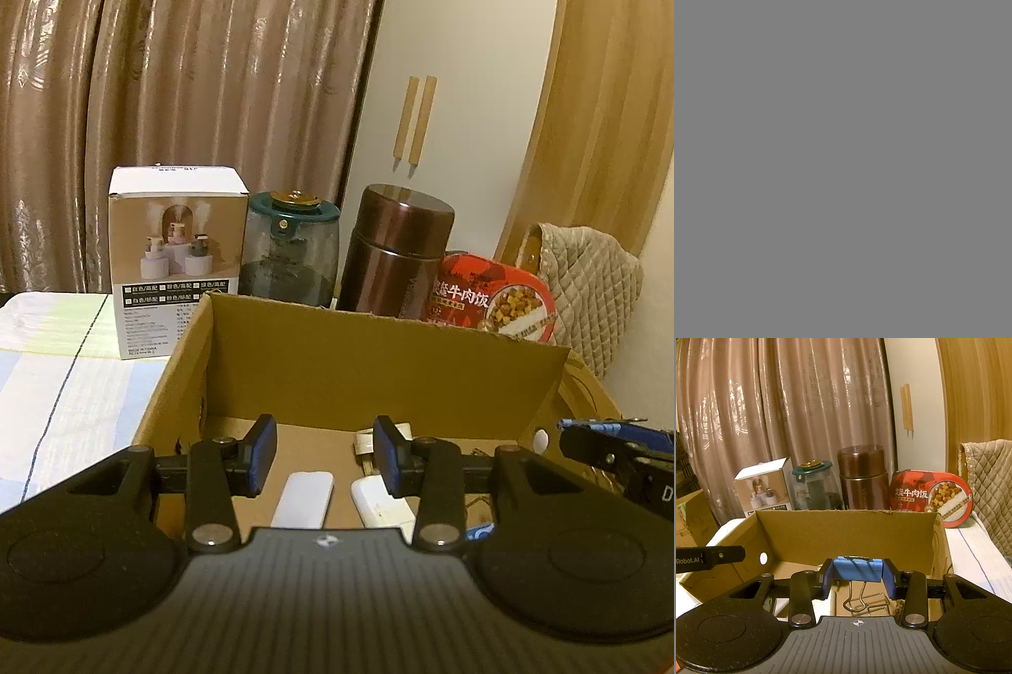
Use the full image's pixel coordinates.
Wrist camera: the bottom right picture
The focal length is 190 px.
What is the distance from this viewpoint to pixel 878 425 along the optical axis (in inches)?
49.70

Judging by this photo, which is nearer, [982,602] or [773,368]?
[982,602]

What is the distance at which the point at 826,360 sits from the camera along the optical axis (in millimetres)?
1058

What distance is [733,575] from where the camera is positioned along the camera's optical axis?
0.947 feet

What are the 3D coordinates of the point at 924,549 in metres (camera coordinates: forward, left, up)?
(0.281, -0.126, -0.068)

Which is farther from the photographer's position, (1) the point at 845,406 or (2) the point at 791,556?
(1) the point at 845,406

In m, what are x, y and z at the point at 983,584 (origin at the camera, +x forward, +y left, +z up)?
(0.254, -0.244, -0.136)

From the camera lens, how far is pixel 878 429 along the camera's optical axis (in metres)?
1.278

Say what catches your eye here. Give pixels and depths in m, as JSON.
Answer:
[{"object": "blue binder clip", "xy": [857, 569], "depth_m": 0.120}]

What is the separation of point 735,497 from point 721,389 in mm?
968

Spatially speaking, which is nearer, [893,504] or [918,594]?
[918,594]

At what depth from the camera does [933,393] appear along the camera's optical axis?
486 mm

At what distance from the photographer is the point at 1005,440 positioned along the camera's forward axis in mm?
404

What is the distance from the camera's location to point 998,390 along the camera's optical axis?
0.365m

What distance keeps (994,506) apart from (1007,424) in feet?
0.901

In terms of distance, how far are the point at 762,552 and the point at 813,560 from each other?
0.371ft

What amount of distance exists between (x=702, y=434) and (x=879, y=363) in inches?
60.20

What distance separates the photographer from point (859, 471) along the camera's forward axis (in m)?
0.414
